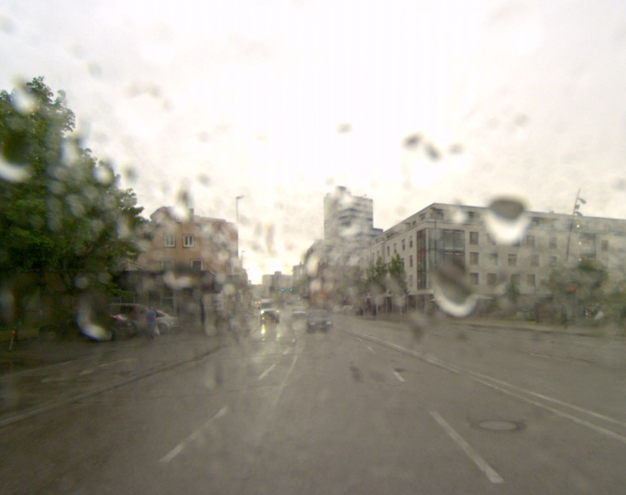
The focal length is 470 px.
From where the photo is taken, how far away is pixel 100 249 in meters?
30.0

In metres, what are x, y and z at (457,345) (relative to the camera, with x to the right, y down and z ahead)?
(5.92, 3.98, 18.32)

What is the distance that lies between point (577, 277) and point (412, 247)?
34.1 m

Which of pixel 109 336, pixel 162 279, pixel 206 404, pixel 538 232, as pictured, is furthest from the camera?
pixel 538 232

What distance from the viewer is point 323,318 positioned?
3003 centimetres

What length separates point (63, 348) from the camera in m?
19.8

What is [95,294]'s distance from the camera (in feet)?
102

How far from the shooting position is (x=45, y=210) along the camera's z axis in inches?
730

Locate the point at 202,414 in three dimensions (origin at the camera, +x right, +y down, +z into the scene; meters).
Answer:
(-1.83, 2.81, 7.62)

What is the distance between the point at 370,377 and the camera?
1100 cm

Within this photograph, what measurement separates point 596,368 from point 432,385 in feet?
15.6

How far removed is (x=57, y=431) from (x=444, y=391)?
22.5 ft

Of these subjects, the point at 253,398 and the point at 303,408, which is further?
the point at 253,398

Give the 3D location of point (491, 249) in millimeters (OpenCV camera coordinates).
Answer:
(27032, 395, 69422)

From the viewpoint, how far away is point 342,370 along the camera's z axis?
40.1 ft

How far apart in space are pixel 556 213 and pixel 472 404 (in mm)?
78152

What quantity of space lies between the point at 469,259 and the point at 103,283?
5242cm

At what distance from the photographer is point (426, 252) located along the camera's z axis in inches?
2611

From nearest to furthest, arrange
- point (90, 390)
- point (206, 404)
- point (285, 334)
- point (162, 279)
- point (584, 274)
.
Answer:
point (206, 404), point (90, 390), point (285, 334), point (162, 279), point (584, 274)

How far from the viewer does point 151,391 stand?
10.3 metres

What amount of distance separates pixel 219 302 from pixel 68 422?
44237 mm

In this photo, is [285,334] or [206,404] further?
[285,334]

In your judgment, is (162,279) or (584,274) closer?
(162,279)
